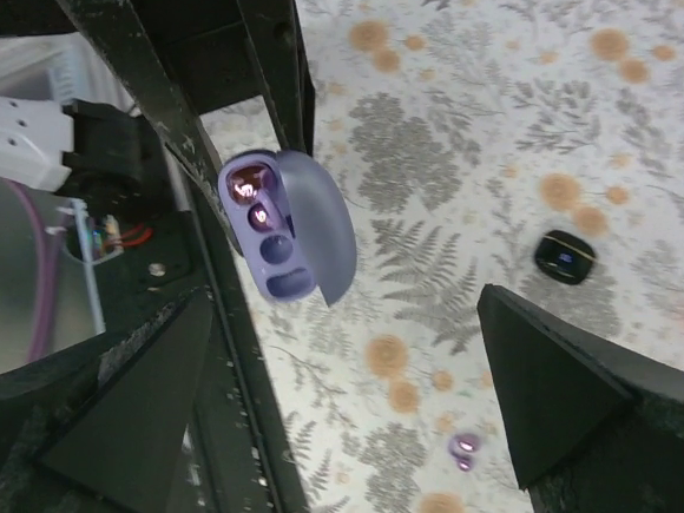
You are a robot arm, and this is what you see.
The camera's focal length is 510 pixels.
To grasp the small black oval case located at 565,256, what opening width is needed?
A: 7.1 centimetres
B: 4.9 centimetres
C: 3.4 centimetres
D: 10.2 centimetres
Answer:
B: 4.9 centimetres
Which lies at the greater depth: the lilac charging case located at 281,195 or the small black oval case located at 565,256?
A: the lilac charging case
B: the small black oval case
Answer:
B: the small black oval case
